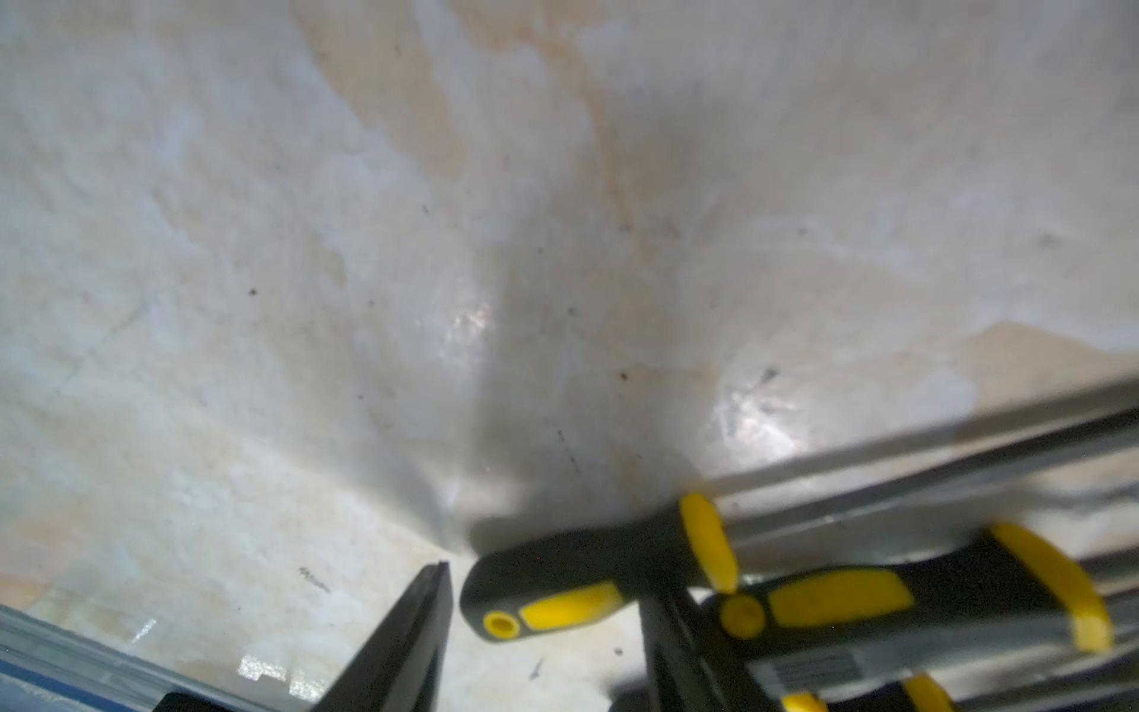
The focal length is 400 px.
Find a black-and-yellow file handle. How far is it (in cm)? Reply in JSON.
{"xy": [551, 584], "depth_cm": 8.7}
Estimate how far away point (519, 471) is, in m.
0.09
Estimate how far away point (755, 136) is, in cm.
5.2
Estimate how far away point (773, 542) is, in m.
0.08
